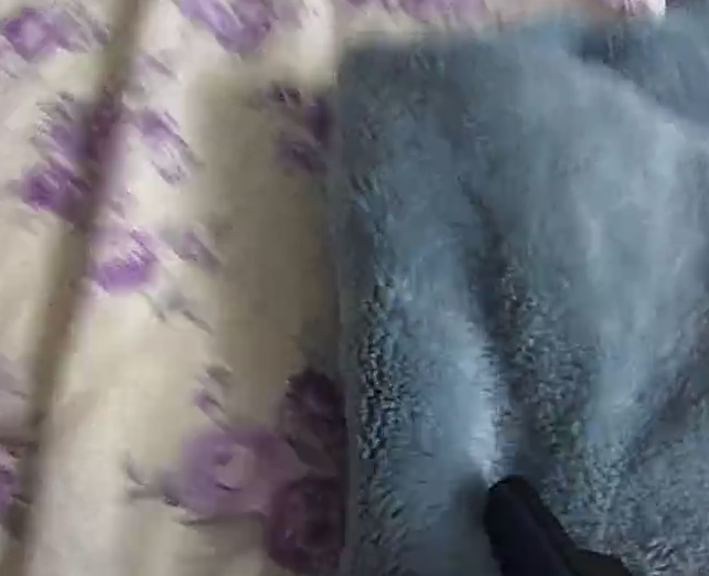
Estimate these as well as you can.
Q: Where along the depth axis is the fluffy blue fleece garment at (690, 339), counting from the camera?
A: Looking through the camera, the fluffy blue fleece garment at (690, 339) is about 12 centimeters away.
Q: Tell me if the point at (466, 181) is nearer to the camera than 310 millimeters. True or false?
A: true
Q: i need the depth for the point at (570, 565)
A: The point at (570, 565) appears at a camera distance of 9 centimeters.
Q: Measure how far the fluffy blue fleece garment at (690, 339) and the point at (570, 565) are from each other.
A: From the fluffy blue fleece garment at (690, 339) to the point at (570, 565) it is 6 centimeters.
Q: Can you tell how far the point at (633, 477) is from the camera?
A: The z-distance from the camera to the point at (633, 477) is 11 centimeters.
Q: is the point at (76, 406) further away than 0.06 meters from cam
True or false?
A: true
